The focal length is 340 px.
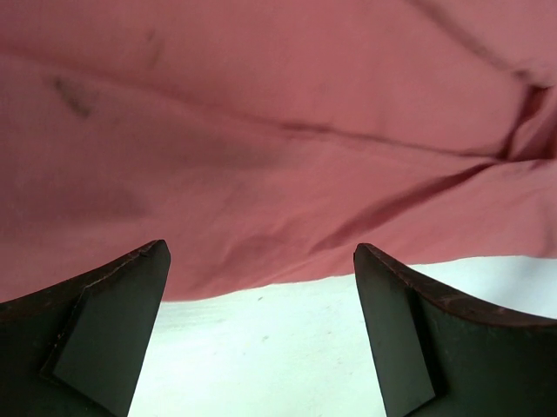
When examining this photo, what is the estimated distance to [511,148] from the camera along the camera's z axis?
0.266 m

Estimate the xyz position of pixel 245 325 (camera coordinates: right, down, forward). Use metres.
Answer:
(-0.019, 0.082, 0.247)

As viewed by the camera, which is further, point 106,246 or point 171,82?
point 106,246

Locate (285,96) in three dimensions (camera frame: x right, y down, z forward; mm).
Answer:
(7, -58, 172)

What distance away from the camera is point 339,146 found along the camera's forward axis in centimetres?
19.7

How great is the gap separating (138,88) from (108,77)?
1.2 cm

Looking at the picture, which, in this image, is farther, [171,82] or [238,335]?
[238,335]

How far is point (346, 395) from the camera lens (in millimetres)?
378

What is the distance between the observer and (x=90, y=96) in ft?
0.443

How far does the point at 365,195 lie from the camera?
0.737 feet

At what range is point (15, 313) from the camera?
7.3 cm

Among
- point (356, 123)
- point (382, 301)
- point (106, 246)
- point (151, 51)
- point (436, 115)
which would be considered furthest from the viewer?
point (436, 115)

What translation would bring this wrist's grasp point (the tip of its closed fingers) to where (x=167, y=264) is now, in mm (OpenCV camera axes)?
(-42, 7, 4)

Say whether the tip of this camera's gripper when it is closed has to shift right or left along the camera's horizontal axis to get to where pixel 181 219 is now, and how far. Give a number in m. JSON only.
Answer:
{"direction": "left", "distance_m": 0.042}

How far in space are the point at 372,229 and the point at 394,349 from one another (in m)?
0.148

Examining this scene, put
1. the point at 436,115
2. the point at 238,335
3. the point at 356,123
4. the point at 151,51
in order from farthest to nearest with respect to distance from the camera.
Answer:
1. the point at 238,335
2. the point at 436,115
3. the point at 356,123
4. the point at 151,51

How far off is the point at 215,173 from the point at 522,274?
43.3cm

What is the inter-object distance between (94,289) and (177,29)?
0.350ft

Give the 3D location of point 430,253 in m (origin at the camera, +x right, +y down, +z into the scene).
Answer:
(0.138, 0.036, 0.297)

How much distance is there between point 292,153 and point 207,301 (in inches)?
4.32

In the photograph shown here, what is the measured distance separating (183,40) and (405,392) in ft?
0.491

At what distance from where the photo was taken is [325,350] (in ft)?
1.022

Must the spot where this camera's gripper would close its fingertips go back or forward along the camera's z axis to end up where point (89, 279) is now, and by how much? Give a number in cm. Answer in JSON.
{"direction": "back", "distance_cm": 5.0}

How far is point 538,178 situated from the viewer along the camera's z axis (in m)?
0.300

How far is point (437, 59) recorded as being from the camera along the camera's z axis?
0.198 m

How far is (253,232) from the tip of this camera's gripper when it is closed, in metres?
0.053

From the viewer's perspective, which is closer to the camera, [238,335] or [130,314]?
[130,314]
